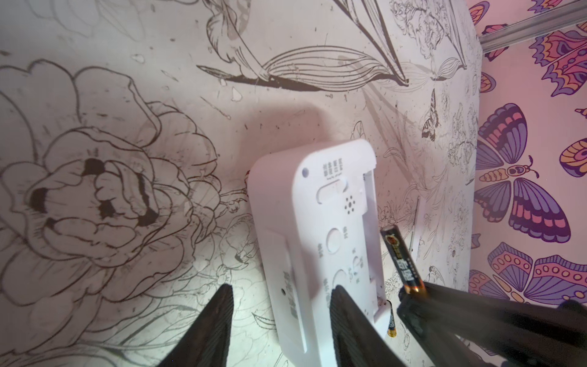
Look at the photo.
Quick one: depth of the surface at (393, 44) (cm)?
24.5 cm.

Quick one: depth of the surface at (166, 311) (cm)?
10.3 cm.

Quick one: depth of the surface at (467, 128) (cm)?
48.5 cm.

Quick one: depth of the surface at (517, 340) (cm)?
9.0 cm.

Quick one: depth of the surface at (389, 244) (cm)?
12.0 cm.

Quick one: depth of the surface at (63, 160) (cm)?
8.0 cm.

